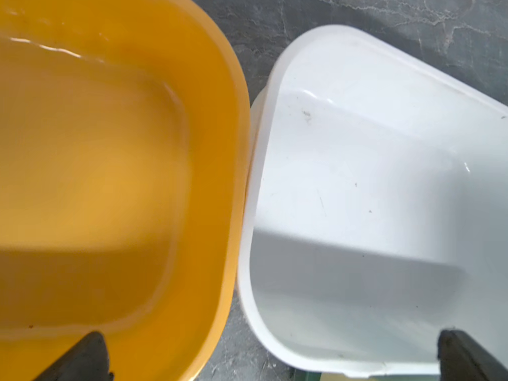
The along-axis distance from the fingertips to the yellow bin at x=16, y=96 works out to 9.8 centimetres.
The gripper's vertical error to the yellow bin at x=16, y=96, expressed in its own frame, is 4.2 centimetres up.
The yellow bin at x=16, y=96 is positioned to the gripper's left.
